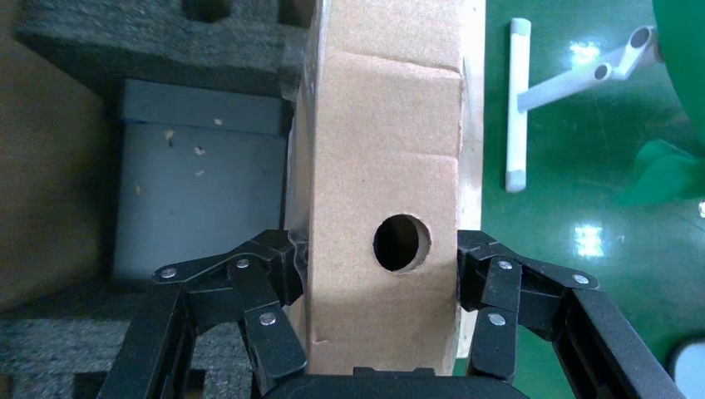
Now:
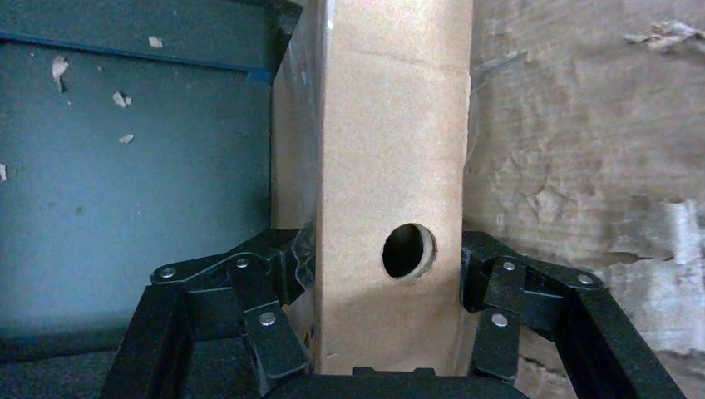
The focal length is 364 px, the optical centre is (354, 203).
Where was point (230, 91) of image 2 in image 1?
[261, 146]
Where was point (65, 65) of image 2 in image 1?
[172, 132]
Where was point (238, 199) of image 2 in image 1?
[261, 212]
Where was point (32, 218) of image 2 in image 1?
[148, 215]
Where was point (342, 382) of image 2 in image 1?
on the gripper
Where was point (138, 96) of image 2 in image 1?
[208, 149]
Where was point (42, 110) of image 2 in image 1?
[158, 157]
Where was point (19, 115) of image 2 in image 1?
[147, 159]
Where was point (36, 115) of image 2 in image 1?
[155, 159]
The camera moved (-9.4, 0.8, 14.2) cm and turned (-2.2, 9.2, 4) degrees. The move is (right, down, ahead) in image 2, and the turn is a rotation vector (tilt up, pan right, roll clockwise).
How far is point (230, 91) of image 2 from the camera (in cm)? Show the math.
Same point in image 1: (261, 146)
Lens distortion: small
Corrected for the turn = (261, 146) rotated by (2.2, -9.2, -4) degrees = (190, 137)
Shift in y = 137 - 91 = 46 px
Pixels from centre = 137 - 203 = -66 px
Depth = (focal length × move down - pixels from centre × move ahead) / shift = (364 × 0.8 - (-66) × 14.2) / 46 = (291.2 - (-937.2)) / 46 = 1228.4 / 46 = 26.7 cm
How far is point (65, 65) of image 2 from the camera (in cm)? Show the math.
Same point in image 1: (172, 132)
Lens distortion: small
Corrected for the turn = (172, 132) rotated by (2.2, -9.2, -4) degrees = (84, 126)
Shift in y = 126 - 65 = 61 px
Pixels from centre = 126 - 203 = -77 px
Depth = (focal length × move down - pixels from centre × move ahead) / shift = (364 × 0.8 - (-77) × 14.2) / 61 = (291.2 - (-1093.4)) / 61 = 1384.6 / 61 = 22.7 cm
